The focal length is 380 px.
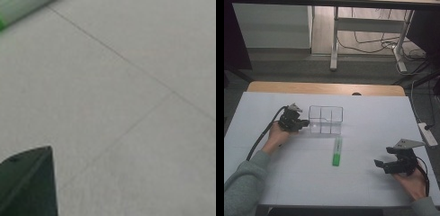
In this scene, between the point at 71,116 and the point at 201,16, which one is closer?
the point at 71,116

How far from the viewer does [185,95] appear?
161 millimetres

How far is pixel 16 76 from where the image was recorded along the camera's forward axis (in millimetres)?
190

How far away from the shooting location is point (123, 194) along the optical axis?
0.459 ft

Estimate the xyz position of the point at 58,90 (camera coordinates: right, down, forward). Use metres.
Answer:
(-0.021, -0.007, 0.179)

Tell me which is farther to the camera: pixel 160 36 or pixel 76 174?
pixel 160 36

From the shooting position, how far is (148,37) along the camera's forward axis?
187 millimetres

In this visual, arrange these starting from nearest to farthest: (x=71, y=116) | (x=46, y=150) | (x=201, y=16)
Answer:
1. (x=46, y=150)
2. (x=71, y=116)
3. (x=201, y=16)

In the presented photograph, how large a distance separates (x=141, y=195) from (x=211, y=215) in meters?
0.027

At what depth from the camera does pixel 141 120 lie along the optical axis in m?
0.159

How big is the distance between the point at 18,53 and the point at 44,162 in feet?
0.384

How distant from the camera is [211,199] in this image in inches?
5.14

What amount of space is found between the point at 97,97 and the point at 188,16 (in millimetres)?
64

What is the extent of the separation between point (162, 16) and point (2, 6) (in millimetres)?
80

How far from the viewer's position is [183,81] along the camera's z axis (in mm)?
166

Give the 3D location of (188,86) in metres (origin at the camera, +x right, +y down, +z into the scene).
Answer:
(0.035, -0.009, 0.164)

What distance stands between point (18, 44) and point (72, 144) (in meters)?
0.071

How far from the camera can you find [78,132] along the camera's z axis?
0.161m

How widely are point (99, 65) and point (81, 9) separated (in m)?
0.043

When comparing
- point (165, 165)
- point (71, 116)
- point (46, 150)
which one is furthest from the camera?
point (71, 116)

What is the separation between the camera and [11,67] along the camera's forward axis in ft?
0.637

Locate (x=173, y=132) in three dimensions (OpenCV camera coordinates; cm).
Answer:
(2.6, 1.0, 15.1)
